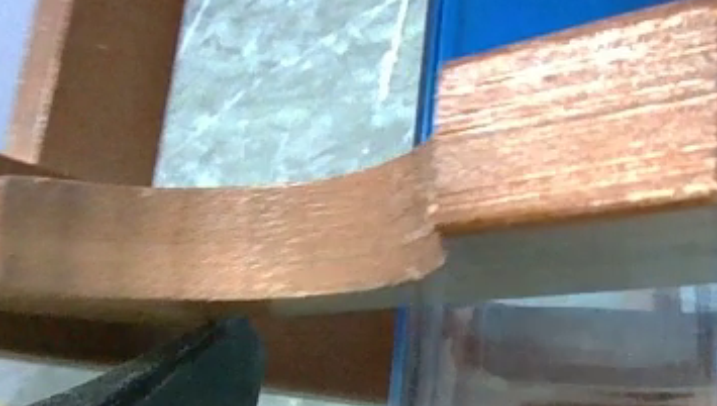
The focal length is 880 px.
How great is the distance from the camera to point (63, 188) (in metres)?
0.12

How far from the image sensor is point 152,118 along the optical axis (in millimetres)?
168

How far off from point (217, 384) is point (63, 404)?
0.03m

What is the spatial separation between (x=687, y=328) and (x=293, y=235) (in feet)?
0.20

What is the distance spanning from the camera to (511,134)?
0.230ft

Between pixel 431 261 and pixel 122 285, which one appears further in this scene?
pixel 122 285

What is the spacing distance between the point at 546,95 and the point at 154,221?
65mm

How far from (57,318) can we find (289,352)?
4.7 centimetres

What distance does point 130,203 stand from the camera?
12.1 centimetres

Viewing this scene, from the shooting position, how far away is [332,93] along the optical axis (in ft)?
1.65

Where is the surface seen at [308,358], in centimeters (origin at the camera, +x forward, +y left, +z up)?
(17.5, 0.9, -3.0)

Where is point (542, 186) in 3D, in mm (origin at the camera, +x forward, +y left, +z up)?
(67, -14, 1)

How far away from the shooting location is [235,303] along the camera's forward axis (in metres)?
0.12

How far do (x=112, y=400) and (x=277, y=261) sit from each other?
26mm

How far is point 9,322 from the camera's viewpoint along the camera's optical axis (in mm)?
137

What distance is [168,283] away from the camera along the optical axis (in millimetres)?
118

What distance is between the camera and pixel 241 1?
1.934ft

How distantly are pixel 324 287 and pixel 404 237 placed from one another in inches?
0.54

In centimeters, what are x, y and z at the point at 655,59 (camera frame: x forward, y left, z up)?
(6.2, -2.2, 1.1)
